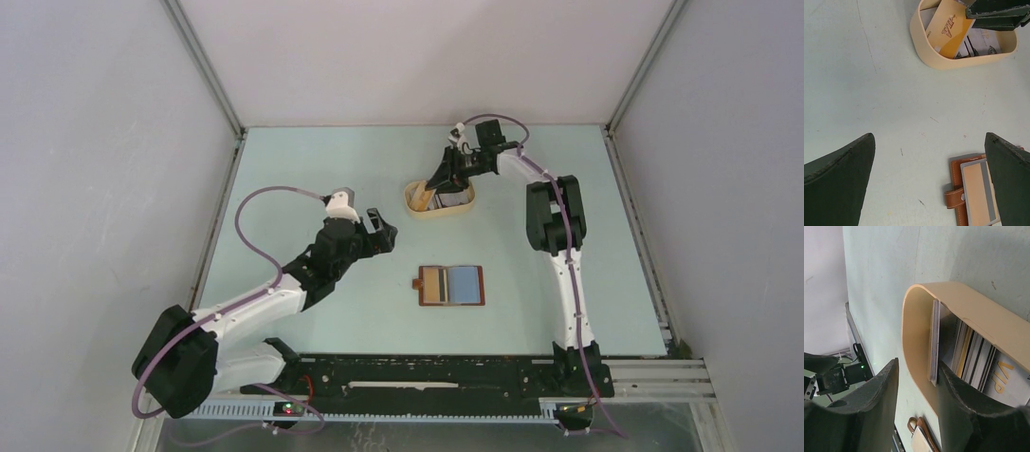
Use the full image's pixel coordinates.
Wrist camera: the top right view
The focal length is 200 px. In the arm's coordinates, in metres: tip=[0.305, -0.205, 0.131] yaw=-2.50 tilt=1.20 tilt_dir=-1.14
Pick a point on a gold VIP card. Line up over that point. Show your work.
Gold VIP card: pixel (948, 31)
Spot straight below the gripper: (885, 150)
Offset right in the image: about 0.076 m
Offset up in the image: about 0.175 m
Image right, in the arm's axes = (cos(yaw), sin(yaw)) = (cos(-2.50), sin(-2.50)) = (-0.801, -0.598)
Image up, in the arm's axes = (-sin(yaw), cos(yaw)) = (0.598, -0.801)
Move = offset right * image right + offset up * image up = 0.076 * (-0.801, -0.598) + 0.175 * (0.598, -0.801) = (0.044, -0.186) m
New position = tip + move = (0.305, -0.205) + (0.044, -0.186) = (0.349, -0.391) m
Distance to move = sqrt(0.044^2 + (-0.186)^2) = 0.191 m
Lined up before moving (within 0.02 m)? 0.191 >= 0.02, so no
